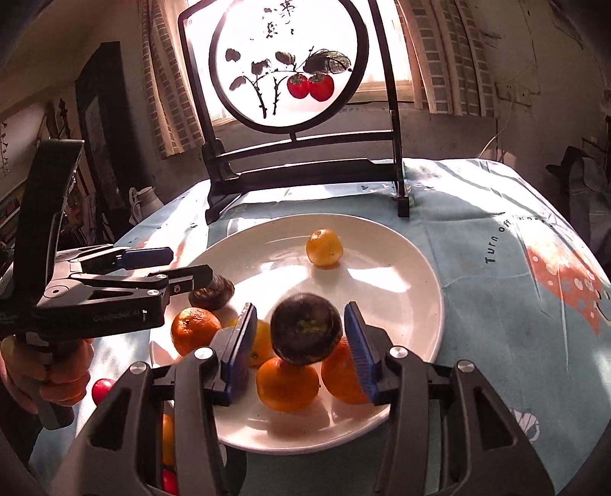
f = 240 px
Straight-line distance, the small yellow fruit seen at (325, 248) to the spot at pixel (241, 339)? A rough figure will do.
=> ~0.15 meters
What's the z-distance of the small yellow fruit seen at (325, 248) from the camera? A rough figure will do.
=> ~0.23 meters
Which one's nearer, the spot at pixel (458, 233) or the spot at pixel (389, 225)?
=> the spot at pixel (458, 233)
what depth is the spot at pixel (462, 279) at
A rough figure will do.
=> ~0.18 meters
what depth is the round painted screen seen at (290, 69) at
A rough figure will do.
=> ~0.29 meters
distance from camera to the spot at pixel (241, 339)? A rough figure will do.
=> ~0.09 meters
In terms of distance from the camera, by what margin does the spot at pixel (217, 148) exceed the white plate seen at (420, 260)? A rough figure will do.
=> ~0.23 meters
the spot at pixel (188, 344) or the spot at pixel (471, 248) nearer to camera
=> the spot at pixel (188, 344)
